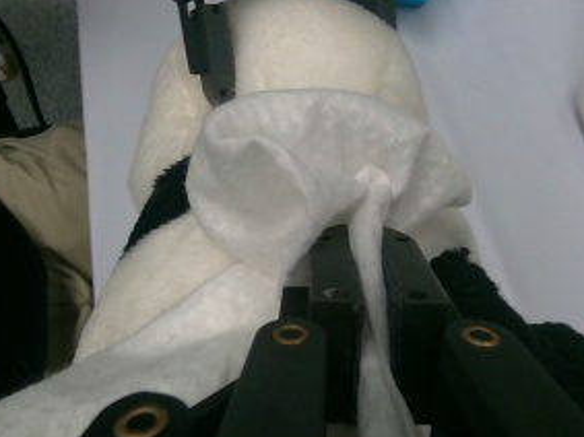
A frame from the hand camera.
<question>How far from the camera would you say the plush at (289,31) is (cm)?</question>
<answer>16.4 centimeters</answer>
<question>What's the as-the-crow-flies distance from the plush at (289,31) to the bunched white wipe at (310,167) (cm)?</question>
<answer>7.5 centimeters</answer>
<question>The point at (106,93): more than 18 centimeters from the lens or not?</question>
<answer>yes</answer>
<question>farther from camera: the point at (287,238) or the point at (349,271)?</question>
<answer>the point at (287,238)</answer>
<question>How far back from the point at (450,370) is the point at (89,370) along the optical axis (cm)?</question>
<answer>3.0 centimeters</answer>
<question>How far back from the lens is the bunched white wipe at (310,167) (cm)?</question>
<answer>11.3 centimeters</answer>
